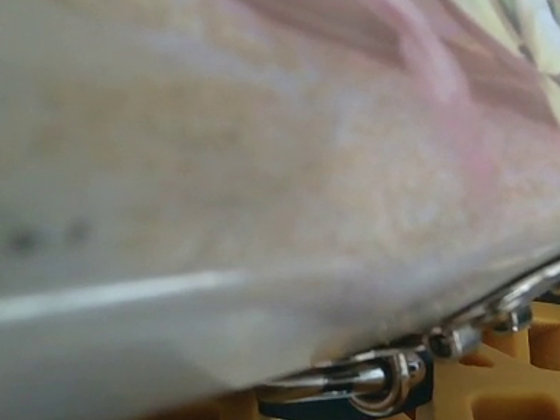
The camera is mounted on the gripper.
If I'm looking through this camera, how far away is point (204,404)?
Estimated at 0.074 meters.
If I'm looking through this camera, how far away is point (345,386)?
Estimated at 0.071 meters.
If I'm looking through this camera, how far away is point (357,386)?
Estimated at 0.072 meters.
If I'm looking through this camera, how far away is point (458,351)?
Estimated at 0.072 meters.
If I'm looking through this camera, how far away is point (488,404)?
Estimated at 0.070 meters.
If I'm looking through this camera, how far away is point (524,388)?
Estimated at 0.071 meters.
